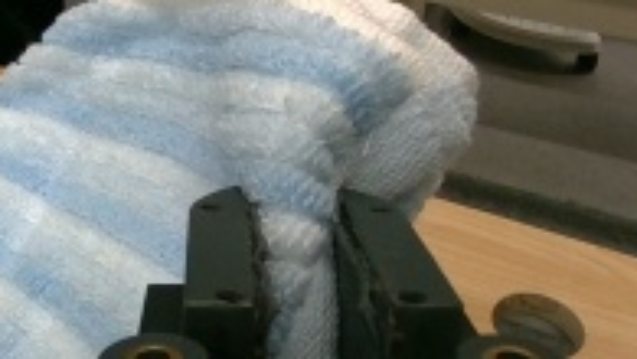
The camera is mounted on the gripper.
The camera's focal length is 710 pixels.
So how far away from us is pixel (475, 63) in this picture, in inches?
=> ~73.6 in
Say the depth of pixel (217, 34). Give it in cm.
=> ~16.4 cm
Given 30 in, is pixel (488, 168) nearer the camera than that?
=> nope
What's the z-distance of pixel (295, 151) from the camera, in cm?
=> ~12.0 cm
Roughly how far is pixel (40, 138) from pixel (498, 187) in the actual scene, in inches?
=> ~54.0 in
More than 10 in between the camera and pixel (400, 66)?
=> nope
